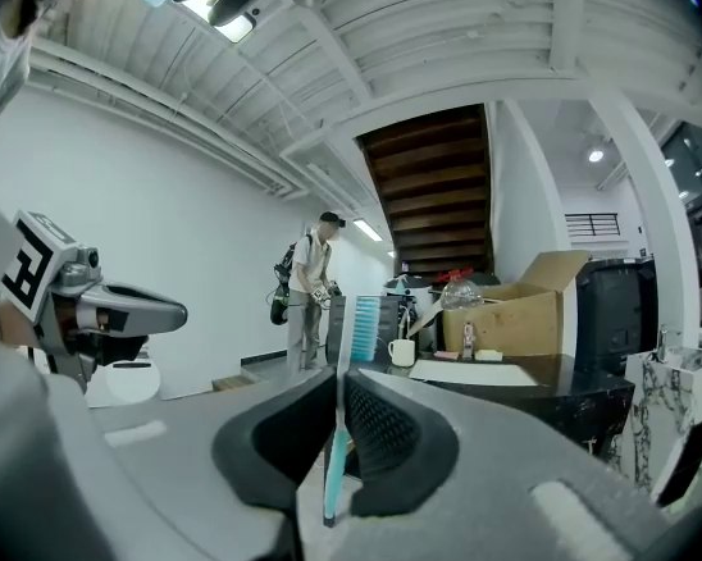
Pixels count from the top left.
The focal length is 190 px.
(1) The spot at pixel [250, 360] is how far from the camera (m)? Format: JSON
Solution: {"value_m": 1.985}
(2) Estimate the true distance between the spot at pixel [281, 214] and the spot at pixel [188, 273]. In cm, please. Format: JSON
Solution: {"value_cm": 138.5}
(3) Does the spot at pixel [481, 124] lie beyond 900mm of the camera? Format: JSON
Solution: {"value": true}
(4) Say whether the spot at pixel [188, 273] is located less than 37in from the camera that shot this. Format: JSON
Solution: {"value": false}
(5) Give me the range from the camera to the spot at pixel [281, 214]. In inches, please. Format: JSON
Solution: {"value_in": 95.7}
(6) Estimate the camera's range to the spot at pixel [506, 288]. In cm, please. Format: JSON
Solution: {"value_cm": 110.4}
